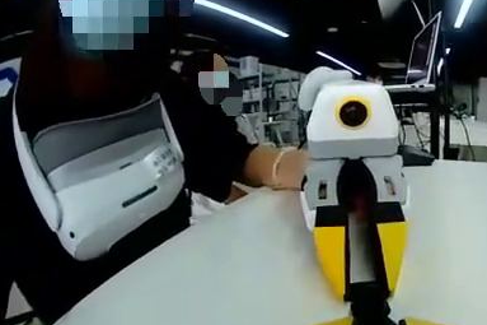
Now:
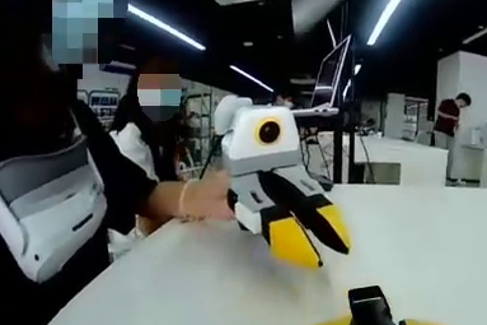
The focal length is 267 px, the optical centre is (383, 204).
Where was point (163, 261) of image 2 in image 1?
[247, 227]
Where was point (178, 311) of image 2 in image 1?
[258, 277]
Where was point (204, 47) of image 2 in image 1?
[287, 34]
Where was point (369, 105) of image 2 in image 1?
[460, 88]
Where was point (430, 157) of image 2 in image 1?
out of view
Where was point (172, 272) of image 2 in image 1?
[256, 237]
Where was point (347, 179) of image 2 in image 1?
[442, 161]
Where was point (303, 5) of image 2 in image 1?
out of view
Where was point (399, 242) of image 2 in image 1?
out of view
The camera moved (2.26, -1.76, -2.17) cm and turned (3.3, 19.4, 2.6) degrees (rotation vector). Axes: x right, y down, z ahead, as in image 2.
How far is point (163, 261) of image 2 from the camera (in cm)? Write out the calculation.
Same point in image 1: (247, 227)
Lens distortion: too large to triangulate
Depth by eye: about 21.2 cm
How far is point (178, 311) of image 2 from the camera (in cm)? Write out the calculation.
Same point in image 1: (258, 277)
Lens distortion: too large to triangulate
Depth by eye: about 15.1 cm
